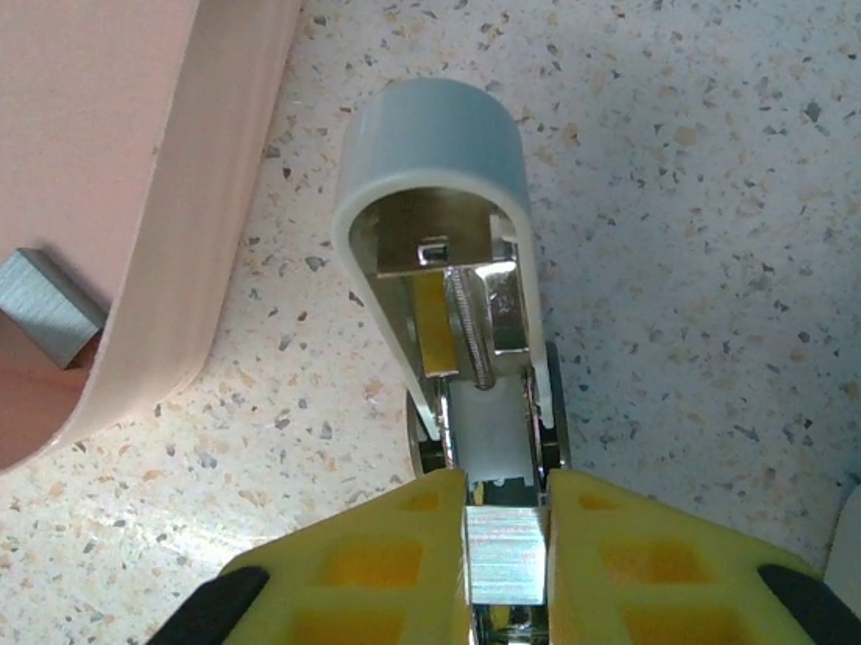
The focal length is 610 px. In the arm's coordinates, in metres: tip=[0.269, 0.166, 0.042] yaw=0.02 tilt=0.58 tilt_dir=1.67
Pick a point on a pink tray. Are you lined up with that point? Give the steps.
Pink tray: at (142, 72)
Going straight down, the gripper lands at: (511, 488)
Offset right in the image ≈ -0.082 m
Offset up in the image ≈ 0.086 m
Image right, in the arm's axes = (cos(yaw), sin(yaw)) = (cos(0.02), sin(0.02)) = (1.000, 0.020)
Image up, in the arm's axes = (-sin(yaw), cos(yaw)) = (-0.020, 1.000)
Move = offset right * image right + offset up * image up = -0.082 * (1.000, 0.020) + 0.086 * (-0.020, 1.000) = (-0.084, 0.084) m
Target = tip + move = (0.269, 0.166) + (-0.084, 0.084) = (0.185, 0.250) m
Distance to move = sqrt((-0.084)^2 + 0.084^2) = 0.119 m
Lined up (within 0.02 m)? 0.119 >= 0.02, so no
